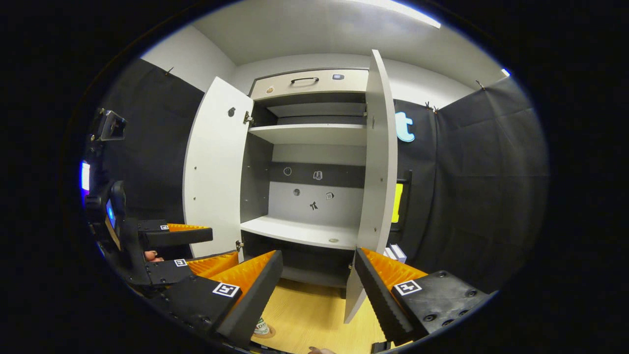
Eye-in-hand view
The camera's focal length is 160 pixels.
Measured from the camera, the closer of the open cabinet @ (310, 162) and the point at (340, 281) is the point at (340, 281).
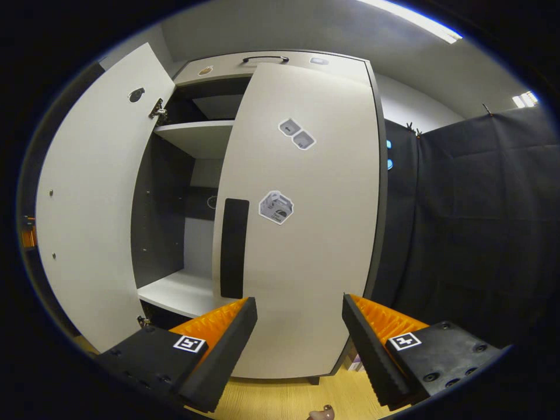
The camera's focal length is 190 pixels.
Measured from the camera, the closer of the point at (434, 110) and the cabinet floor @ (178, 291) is the cabinet floor @ (178, 291).
